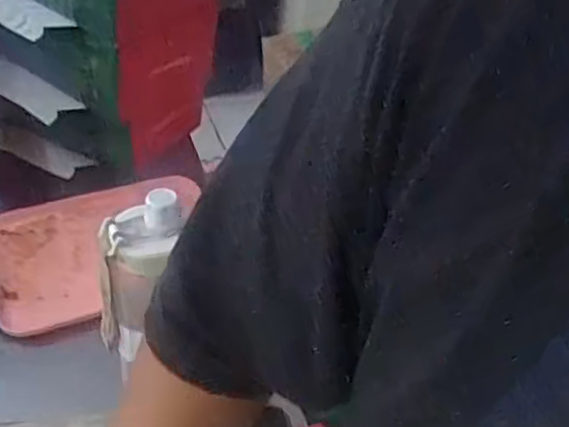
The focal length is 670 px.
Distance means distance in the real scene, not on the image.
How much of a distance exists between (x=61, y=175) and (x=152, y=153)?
0.461 ft

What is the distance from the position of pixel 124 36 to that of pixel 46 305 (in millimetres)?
333

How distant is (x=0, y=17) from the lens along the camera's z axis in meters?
0.783

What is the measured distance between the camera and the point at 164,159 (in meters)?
1.052

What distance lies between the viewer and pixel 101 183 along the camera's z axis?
1004mm

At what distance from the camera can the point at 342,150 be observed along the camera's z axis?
28.1 centimetres

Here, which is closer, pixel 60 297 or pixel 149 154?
pixel 60 297

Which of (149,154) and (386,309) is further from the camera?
(149,154)

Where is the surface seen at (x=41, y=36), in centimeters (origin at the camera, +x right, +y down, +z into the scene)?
(-27.8, -19.6, 78.3)

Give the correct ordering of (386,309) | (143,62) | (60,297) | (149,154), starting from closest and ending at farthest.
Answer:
(386,309) → (60,297) → (143,62) → (149,154)

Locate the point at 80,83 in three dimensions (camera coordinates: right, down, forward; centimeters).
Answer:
(-25.7, -15.8, 85.3)

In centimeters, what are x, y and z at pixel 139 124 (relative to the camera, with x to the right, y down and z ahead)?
(-20.6, -12.1, 96.0)

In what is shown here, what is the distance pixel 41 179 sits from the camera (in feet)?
3.146

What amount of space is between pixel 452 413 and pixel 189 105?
2.720 feet

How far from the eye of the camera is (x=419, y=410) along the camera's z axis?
23.8cm

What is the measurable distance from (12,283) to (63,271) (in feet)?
0.197

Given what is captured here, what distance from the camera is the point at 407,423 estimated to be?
24.5 cm

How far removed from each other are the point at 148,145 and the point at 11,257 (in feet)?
0.989

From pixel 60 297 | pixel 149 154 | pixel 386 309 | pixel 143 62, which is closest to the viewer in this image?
pixel 386 309

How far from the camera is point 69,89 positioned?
855 millimetres

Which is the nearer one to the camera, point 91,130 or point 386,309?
point 386,309

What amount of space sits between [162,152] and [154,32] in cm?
24.7

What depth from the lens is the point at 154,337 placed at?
38.1 cm
